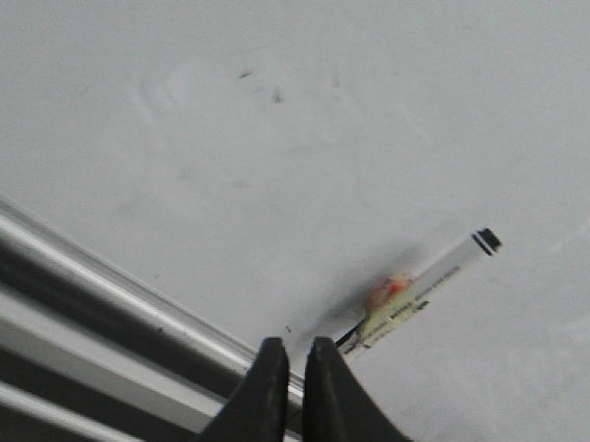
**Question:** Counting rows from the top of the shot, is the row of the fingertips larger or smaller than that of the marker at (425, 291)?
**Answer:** larger

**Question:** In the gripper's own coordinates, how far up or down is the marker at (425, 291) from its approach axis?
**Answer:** down: 2.4 in

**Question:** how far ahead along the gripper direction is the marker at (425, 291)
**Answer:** 6.1 in

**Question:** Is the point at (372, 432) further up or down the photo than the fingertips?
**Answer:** down

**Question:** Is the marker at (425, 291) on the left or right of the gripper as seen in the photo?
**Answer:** right

